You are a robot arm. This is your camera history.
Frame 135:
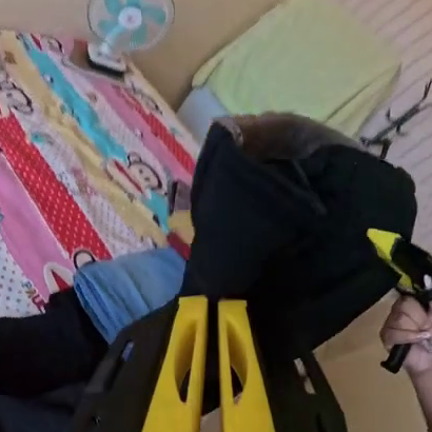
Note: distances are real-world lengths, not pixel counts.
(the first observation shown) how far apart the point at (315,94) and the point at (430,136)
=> Approximately 2.7 ft.
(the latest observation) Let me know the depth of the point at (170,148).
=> It's 3.6 ft away.
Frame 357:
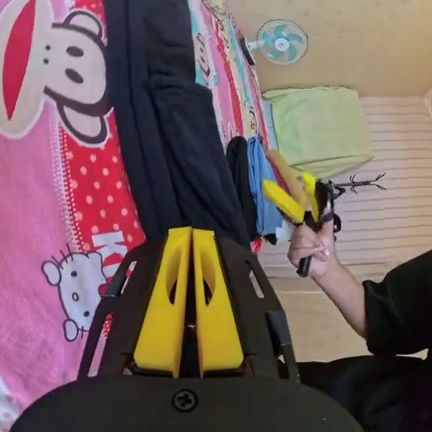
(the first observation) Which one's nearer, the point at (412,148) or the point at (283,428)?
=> The closer one is the point at (283,428).
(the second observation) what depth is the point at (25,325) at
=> The camera is 0.3 ft from the point at (25,325).
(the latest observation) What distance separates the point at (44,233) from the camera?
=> Roughly 0.4 ft from the viewpoint.
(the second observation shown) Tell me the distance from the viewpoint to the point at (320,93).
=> 6.4 ft, roughly.
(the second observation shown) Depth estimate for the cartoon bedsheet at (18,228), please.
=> It's about 0.4 ft away.
